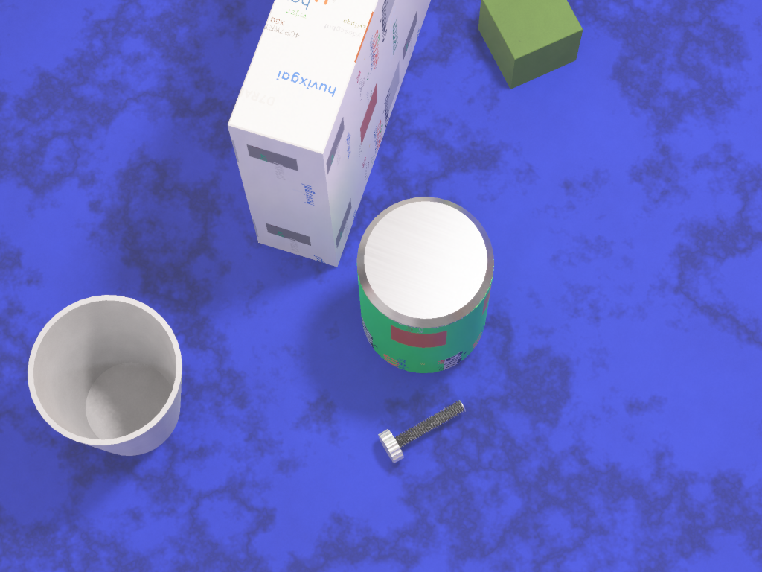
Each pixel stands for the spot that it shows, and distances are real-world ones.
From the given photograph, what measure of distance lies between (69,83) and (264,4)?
0.132 m

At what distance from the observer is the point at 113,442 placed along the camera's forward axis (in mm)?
922

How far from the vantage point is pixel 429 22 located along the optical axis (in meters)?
1.091

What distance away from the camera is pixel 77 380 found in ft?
3.284

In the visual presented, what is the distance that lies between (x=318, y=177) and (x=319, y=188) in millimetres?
17

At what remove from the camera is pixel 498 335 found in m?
1.032

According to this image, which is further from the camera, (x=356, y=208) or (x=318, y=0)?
(x=356, y=208)

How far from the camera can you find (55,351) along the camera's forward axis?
95.9cm

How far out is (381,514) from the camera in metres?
1.002

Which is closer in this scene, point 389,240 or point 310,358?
point 389,240

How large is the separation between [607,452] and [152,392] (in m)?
0.269

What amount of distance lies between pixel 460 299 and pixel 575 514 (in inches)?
6.39

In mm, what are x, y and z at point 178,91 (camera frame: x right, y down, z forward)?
(-126, -121, 1080)

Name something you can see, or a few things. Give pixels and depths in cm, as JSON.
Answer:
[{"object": "bolt", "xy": [417, 430], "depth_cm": 100.4}]

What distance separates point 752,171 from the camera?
105.9 centimetres

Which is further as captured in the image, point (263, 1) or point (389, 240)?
point (263, 1)

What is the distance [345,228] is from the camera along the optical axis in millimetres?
1028

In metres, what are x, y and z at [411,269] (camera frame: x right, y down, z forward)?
(0.017, -0.009, 0.929)
